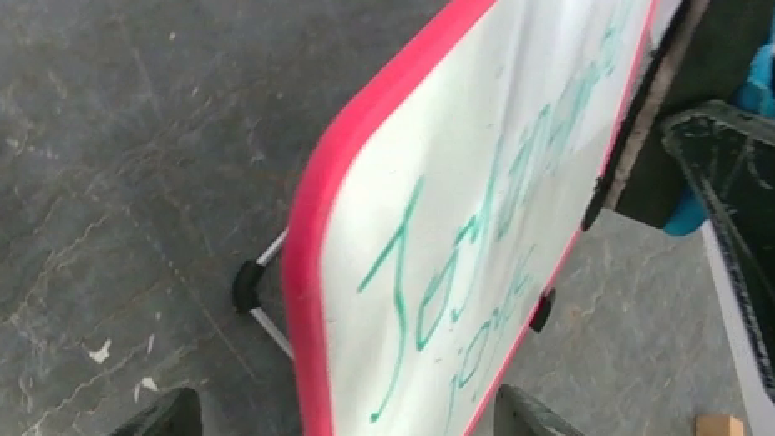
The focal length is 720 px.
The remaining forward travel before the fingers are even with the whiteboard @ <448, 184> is 68 mm.
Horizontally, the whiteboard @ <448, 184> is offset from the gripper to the right.
